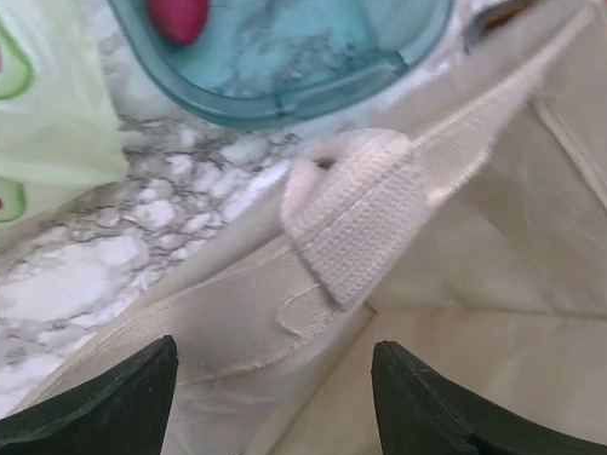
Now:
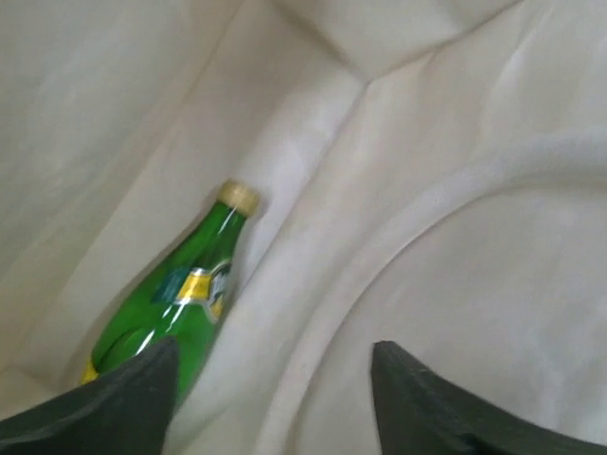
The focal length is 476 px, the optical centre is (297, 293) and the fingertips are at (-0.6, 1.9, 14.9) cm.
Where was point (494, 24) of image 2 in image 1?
[487, 317]
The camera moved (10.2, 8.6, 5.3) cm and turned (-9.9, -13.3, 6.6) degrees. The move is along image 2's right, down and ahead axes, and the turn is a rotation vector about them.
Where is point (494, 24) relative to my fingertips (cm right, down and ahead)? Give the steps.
Match in image 1: (487, 317)
Lens distortion: small
With the camera's turn undone = (487, 317) rotated by (9.9, 13.3, -6.6) degrees = (631, 199)
Parallax in y = 199 - 24 = 175 px
Pixels from centre = 199 - 293 = -94 px
Depth = (focal length * move down - pixels from centre * move ahead) / parallax = (476 * 8.6 - (-94) * 5.3) / 175 = (4093.6 - (-498.2)) / 175 = 4591.8 / 175 = 26.2 cm
Right of the camera ≈ 11.0 cm
Down from the camera ≈ -15.0 cm
Offset = (right, down, depth) - fingertips = (11.0, -15.0, 26.2) - (-0.6, 1.9, 14.9) = (11.6, -16.9, 11.3) cm
Between the fingers? no
